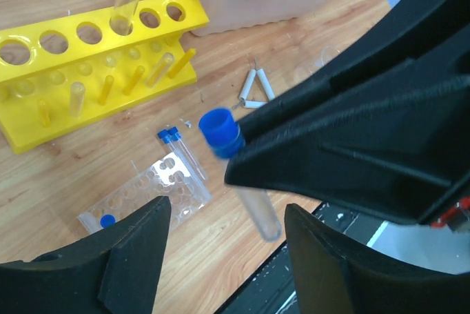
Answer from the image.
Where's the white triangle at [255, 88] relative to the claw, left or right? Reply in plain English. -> In the photo, the white triangle at [255, 88] is found to the right of the gripper.
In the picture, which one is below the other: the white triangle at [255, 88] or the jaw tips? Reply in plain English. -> The jaw tips appear below the white triangle at [255, 88] in the picture.
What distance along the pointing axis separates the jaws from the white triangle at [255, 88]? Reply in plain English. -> The gripper's remaining advance to be level with the white triangle at [255, 88] is 31.7 cm.
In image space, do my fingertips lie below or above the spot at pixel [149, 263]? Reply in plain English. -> In the image, the fingertips are above the spot at pixel [149, 263].
